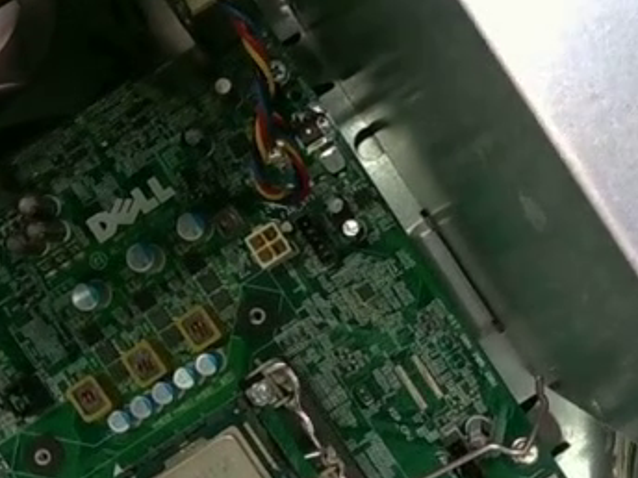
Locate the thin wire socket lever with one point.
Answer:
[442,471]

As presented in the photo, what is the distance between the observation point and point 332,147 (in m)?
0.218

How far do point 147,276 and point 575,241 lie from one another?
0.158 meters

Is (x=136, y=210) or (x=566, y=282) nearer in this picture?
(x=566, y=282)

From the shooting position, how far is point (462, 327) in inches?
8.34

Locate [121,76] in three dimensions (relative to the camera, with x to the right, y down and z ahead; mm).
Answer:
(-42, -34, 167)

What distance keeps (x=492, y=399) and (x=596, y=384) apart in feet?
0.275

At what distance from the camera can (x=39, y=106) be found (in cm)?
16.8

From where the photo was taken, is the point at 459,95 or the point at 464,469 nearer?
the point at 459,95

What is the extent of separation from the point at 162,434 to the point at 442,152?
12.8 centimetres

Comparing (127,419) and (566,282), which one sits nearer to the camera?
(566,282)

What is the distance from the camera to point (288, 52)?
22.2 cm

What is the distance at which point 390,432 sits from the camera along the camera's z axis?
212mm

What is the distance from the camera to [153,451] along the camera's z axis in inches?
8.51

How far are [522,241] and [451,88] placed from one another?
0.100ft

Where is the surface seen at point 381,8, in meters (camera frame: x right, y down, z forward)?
(0.010, -0.035, 0.114)

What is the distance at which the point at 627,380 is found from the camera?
0.338 ft

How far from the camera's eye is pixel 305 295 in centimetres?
21.7
